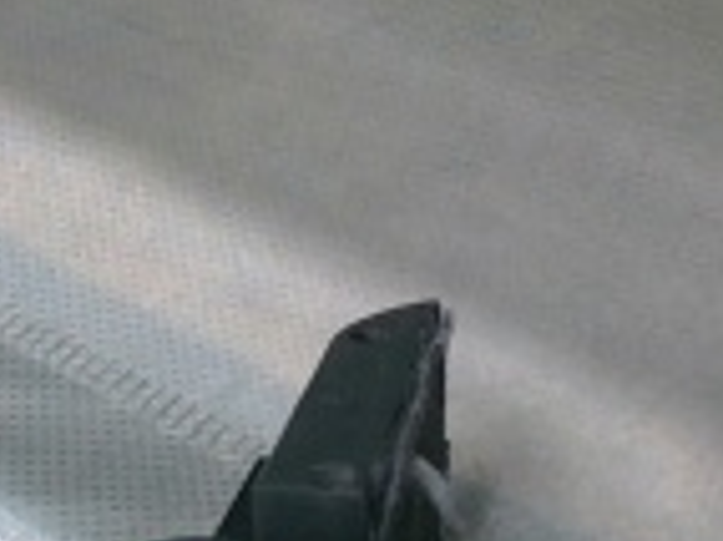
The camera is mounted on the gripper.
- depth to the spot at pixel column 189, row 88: 14.7 centimetres.
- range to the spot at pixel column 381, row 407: 7.9 centimetres.
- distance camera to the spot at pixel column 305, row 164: 13.3 centimetres.
